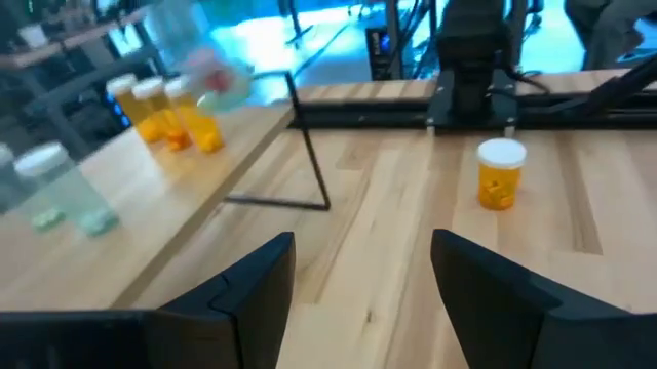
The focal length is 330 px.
(1) To crop the bottle at (199, 122) out of this picture while leaving the white cap at (500, 152) in, which edge, right or left, should the crop come from?
Solution: left
(2) If a bug swapped left and right in a detector, which object would it wrongly call the left one, the bottle at (199, 122) or the white cap at (500, 152)?
Solution: the white cap
